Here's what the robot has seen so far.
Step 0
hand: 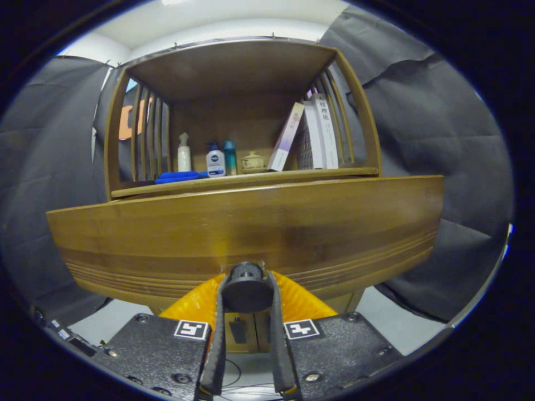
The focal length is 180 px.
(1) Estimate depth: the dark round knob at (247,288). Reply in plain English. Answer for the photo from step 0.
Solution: Depth: 103 millimeters.
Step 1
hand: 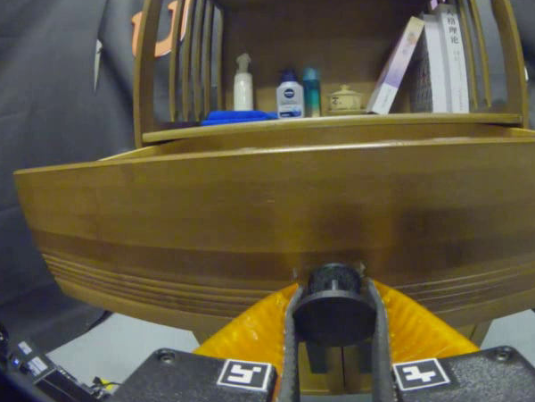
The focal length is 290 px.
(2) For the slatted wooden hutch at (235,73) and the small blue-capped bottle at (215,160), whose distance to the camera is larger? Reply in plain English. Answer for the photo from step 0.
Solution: Probably the small blue-capped bottle.
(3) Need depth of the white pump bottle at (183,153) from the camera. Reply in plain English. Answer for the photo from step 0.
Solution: The camera is 546 millimeters from the white pump bottle at (183,153).
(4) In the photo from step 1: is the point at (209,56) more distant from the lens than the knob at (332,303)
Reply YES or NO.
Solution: YES.
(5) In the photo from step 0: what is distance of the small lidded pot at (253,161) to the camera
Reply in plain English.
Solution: That's 536 millimeters.
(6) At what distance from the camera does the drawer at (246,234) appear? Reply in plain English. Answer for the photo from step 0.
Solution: It's about 142 millimeters away.
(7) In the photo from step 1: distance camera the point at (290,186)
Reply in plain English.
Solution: Maybe 138 millimeters.
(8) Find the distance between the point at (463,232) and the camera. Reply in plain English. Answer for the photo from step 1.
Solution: The depth is 127 millimeters.
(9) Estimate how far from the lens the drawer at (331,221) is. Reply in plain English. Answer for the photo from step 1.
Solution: Approximately 139 millimeters.
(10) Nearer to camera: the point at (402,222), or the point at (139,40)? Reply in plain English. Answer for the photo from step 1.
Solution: The point at (402,222), I think.
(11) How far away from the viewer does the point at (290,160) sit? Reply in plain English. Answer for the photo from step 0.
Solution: Depth: 619 millimeters.
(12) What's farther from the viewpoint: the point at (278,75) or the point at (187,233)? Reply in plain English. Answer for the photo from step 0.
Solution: My answer is the point at (278,75).
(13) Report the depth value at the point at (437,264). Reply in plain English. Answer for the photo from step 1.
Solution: I'd say 135 millimeters.
